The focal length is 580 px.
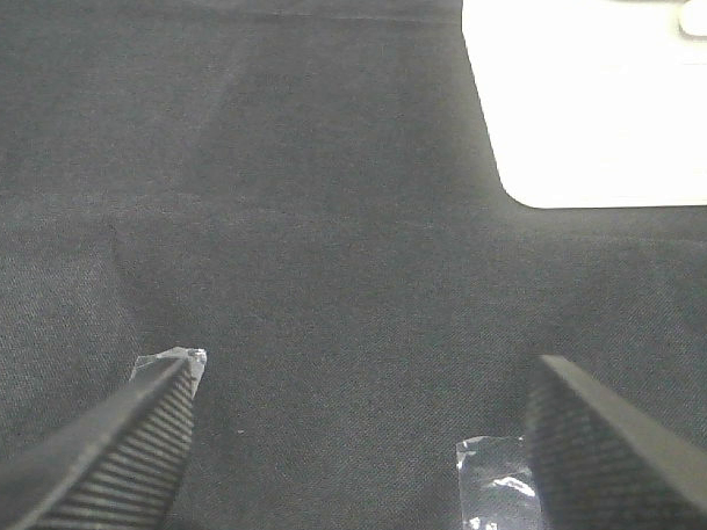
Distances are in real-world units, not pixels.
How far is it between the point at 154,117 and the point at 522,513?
1.513 feet

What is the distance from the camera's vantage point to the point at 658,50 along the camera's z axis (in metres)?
0.365

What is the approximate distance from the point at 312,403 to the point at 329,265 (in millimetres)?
114

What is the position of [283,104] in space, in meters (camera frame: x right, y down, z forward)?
(-0.069, -0.160, 0.576)

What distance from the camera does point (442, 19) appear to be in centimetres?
68.0

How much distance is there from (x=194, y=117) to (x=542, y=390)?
516 millimetres

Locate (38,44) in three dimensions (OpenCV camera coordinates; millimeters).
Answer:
(-341, -239, 633)

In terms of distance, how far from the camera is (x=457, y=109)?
57.6 cm

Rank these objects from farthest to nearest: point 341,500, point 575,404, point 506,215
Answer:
point 506,215 → point 341,500 → point 575,404

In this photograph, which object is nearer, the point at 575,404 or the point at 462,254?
the point at 575,404

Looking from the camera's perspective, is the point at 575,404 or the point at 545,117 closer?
the point at 575,404

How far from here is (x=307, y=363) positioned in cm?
40.2

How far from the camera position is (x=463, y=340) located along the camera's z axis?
41.4 cm

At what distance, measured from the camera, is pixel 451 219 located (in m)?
0.485

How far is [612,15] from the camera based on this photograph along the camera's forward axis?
0.345 meters

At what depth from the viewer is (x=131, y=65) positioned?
0.613 meters

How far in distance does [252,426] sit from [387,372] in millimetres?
95

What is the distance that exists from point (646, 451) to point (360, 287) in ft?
1.188

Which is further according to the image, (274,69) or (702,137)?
(274,69)

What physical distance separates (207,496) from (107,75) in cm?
44.9

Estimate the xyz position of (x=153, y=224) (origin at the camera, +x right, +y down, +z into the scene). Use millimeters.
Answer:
(-163, -33, 477)

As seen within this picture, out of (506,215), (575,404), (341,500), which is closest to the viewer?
(575,404)

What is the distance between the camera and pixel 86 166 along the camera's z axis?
518mm
